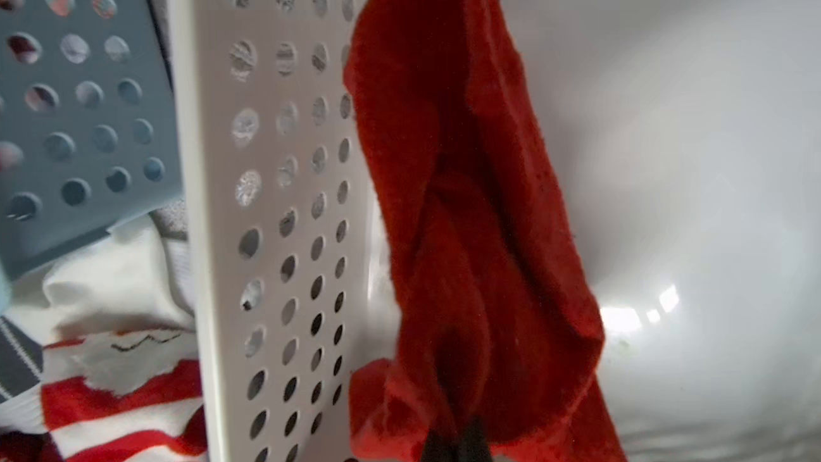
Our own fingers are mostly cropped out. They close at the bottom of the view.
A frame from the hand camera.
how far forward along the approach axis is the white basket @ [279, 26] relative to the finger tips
about 0.050 metres
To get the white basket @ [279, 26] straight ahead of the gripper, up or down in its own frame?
up
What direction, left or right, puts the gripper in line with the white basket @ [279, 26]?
left
